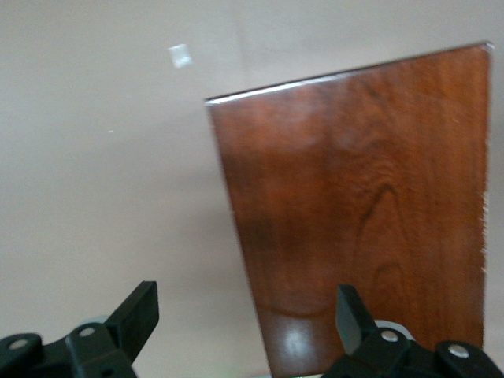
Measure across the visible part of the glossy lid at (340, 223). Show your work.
Actual size ≈ 25.2 cm
Edges: (240, 244), (484, 194)
Size in pixels = √((484 − 240)² + (244 − 194)²) = 249 px
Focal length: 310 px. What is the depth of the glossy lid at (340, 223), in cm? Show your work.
Distance = focal length × actual size / size in pixels = 310 × 25.2 / 249 = 31.4 cm
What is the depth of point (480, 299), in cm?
33.9
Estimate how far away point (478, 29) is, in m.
0.448
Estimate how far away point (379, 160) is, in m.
0.294
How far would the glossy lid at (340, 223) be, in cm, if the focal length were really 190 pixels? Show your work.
Distance = focal length × actual size / size in pixels = 190 × 25.2 / 249 = 19.2 cm
